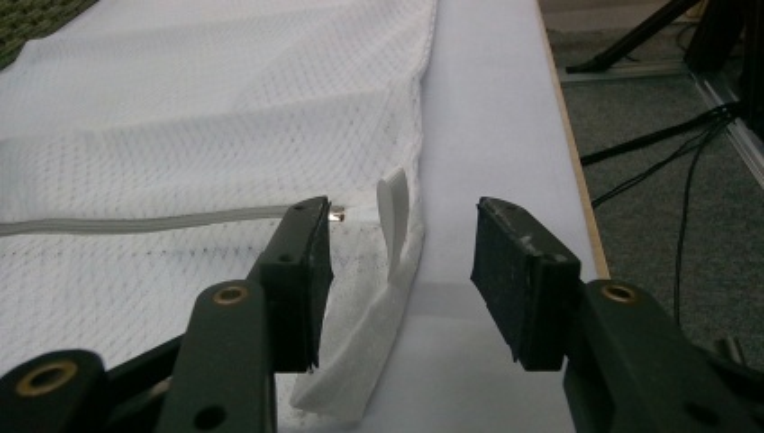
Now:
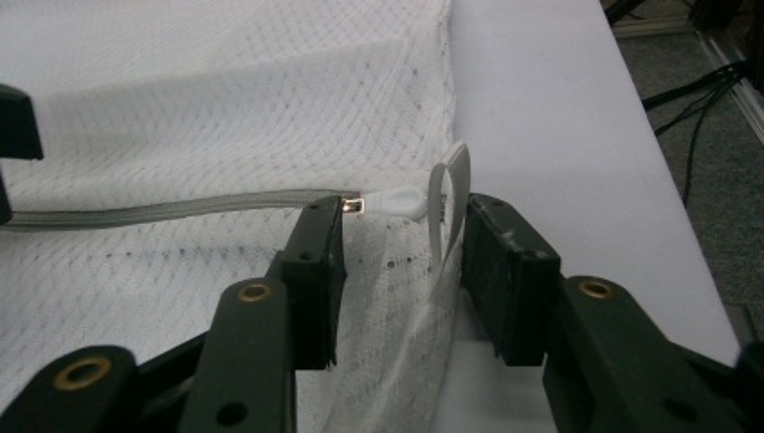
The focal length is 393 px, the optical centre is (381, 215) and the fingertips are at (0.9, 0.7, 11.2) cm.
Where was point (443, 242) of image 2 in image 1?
[405, 245]
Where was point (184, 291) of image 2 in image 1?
[207, 282]
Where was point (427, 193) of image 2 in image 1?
[378, 204]
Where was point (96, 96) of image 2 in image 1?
[141, 129]
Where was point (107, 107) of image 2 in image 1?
[149, 138]
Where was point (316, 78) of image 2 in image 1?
[316, 118]
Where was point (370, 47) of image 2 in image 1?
[359, 95]
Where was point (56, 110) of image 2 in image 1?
[109, 140]
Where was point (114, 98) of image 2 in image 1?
[155, 131]
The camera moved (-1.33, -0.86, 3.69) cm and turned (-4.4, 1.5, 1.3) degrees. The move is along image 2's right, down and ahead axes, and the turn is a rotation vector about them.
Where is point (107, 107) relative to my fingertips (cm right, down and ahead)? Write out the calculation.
In image 1: (149, 138)
Lens distortion: small, but the shift is too small to rely on once the turn is undone
Depth: about 17.7 cm
Right of the camera: about -12.5 cm
Down from the camera: about -4.9 cm
From the fingertips = (right, down, depth) - fingertips = (-12.5, -4.9, 17.7) - (0.9, 0.7, 11.2) = (-13.4, -5.6, 6.5) cm
If I closed now, would that point be between the fingertips? no
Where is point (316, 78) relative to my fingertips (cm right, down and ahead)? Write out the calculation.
In image 1: (316, 118)
Lens distortion: small, but the shift is too small to rely on once the turn is undone
Depth: about 16.6 cm
Right of the camera = (x - centre x) * depth / focal length = (316 - 381) * 16.6 / 393 = -2.7 cm
Down from the camera = (y - centre y) * depth / focal length = (78 - 215) * 16.6 / 393 = -5.8 cm
From the fingertips = (right, down, depth) - fingertips = (-2.7, -5.8, 16.6) - (0.9, 0.7, 11.2) = (-3.6, -6.5, 5.4) cm
If I closed now, would that point be between the fingertips? no
